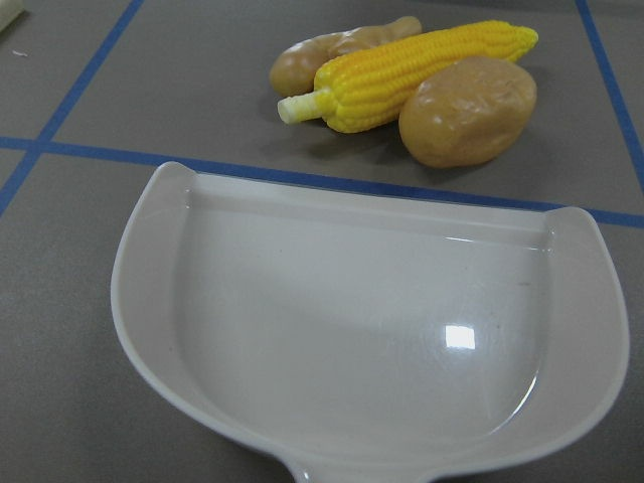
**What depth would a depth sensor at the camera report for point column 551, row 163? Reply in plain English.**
Looking through the camera, point column 551, row 163 is about 0.311m away.

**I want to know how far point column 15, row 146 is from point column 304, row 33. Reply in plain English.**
Going straight from point column 15, row 146 to point column 304, row 33 covers 0.231m.

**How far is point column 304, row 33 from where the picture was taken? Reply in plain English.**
In camera coordinates, point column 304, row 33 has a depth of 0.387m.

